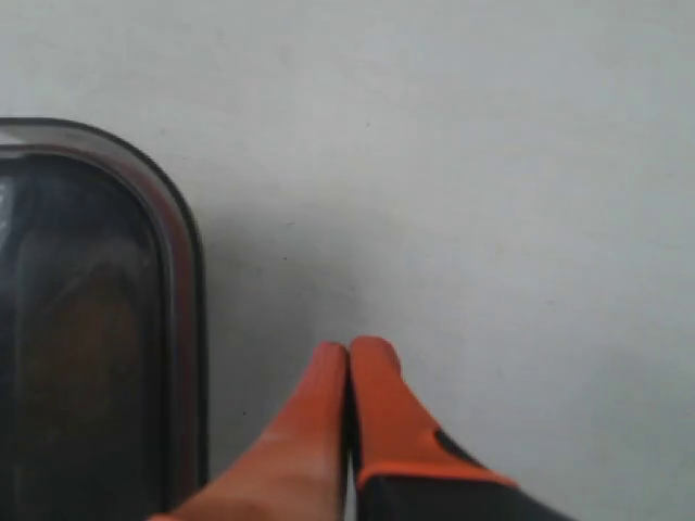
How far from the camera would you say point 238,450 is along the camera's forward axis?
21.4 cm

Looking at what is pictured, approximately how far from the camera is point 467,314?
0.226 m

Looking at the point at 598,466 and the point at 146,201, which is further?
the point at 598,466

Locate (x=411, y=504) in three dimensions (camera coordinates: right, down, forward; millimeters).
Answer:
(7, 30, 61)

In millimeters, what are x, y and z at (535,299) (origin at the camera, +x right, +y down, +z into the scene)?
(81, 26, 229)

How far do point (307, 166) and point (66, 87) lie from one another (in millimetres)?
104

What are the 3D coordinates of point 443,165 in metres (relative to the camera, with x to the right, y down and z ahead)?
(0.042, -0.032, 0.232)

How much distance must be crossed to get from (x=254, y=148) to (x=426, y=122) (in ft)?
0.246

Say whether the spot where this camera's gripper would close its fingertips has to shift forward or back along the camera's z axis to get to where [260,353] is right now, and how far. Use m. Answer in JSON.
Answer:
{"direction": "forward", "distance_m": 0.098}

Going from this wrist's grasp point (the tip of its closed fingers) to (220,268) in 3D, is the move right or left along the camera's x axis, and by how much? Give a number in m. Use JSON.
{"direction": "left", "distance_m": 0.053}

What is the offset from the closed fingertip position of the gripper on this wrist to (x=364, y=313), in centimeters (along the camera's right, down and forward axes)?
(0.6, -0.3, 10.3)

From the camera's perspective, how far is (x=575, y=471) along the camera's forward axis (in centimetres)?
22.3

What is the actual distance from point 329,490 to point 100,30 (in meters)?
0.225

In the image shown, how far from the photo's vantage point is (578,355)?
22.8 centimetres

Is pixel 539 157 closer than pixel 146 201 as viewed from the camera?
No

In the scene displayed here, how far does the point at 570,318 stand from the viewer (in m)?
0.229

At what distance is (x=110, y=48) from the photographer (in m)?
0.227

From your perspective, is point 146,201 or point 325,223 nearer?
point 146,201

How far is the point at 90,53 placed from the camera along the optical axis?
0.742 ft

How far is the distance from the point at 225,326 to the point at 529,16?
190mm

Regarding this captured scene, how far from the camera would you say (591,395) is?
8.92 inches

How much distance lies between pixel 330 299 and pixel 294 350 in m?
0.025

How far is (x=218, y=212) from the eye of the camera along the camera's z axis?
22.3 cm

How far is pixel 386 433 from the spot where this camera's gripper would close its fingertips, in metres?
0.042

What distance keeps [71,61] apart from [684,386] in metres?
0.293
